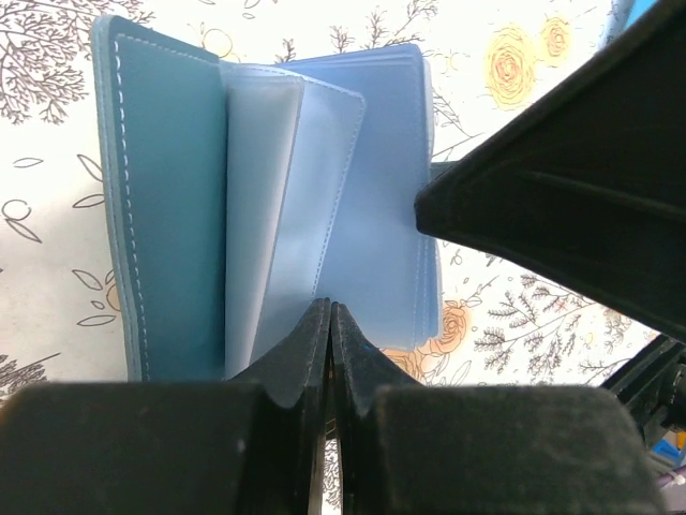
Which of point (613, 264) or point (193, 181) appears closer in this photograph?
point (613, 264)

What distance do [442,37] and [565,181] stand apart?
0.14 meters

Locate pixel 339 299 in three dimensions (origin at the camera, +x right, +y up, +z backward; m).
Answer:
(0.001, -0.014, -0.150)

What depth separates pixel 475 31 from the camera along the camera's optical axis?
0.20 m

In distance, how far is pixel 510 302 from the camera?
9.74 inches

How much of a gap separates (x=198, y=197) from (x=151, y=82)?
0.04 meters

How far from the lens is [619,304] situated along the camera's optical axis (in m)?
0.09

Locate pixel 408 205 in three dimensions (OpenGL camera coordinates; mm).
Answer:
(23, 18, -133)

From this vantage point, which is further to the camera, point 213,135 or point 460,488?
point 213,135

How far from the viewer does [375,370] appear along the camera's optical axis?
0.280 feet

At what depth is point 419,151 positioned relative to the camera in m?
0.12

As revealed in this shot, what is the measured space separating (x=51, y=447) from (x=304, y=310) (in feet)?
0.38

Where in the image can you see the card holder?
(172, 204)

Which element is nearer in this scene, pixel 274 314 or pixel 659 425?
pixel 274 314

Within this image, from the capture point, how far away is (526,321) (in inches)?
10.13

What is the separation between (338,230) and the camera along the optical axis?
13.9cm

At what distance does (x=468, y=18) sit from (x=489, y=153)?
13.9 centimetres

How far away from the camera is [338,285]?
14.8cm
